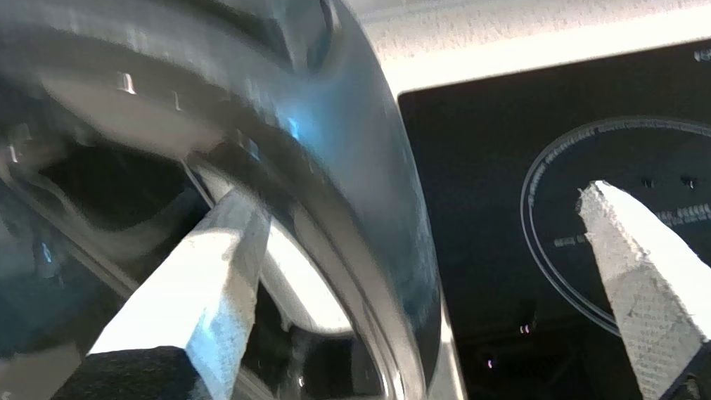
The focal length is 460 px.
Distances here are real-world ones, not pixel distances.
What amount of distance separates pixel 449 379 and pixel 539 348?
0.05m

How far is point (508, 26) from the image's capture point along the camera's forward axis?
430 mm

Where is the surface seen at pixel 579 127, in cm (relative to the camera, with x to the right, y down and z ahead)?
(17.5, -5.7, 34.7)

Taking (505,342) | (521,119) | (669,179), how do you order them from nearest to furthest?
(505,342)
(669,179)
(521,119)

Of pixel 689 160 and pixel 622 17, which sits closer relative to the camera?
pixel 689 160

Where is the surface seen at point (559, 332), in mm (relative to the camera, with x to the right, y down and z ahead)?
(116, 75, 249)

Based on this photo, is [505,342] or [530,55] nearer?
[505,342]

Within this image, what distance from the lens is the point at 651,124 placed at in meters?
0.34

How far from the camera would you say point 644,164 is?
0.31 metres

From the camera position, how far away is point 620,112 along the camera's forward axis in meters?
0.35

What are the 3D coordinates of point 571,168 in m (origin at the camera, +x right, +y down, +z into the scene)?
(0.157, -0.023, 0.323)

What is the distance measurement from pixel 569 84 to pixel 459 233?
18.3 centimetres

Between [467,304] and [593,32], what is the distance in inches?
12.20

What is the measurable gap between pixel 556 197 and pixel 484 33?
0.20 m

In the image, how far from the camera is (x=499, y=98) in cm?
38.3

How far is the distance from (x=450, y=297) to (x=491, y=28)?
0.28 meters

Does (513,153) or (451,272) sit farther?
(513,153)

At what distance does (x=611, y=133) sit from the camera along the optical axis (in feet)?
1.11

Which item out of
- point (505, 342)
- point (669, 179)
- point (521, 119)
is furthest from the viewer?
point (521, 119)

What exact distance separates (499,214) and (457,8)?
0.744ft

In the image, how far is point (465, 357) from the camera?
0.25 metres

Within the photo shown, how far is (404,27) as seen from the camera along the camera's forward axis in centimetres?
43.6

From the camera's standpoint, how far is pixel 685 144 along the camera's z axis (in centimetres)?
32.0
